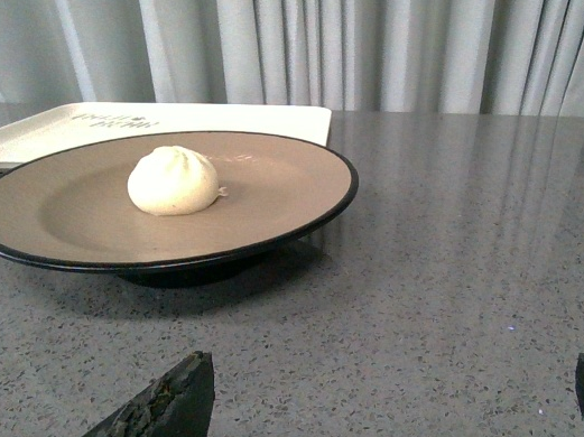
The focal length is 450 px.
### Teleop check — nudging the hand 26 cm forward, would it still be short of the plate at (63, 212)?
No

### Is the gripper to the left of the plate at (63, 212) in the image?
No

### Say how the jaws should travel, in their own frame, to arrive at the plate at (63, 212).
18.1 cm to the left; 3.6 cm down; 17.1 cm forward

